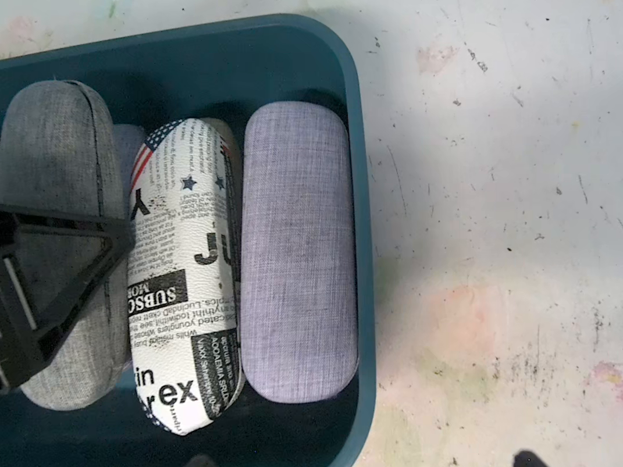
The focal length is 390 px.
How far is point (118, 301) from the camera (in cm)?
22.1
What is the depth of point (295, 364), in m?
0.195
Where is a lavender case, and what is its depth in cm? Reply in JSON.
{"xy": [301, 260], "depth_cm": 20.4}
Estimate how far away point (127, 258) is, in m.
0.221
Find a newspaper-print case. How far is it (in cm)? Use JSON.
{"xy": [186, 272], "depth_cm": 20.8}
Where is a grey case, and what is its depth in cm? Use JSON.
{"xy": [57, 174], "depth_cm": 20.8}
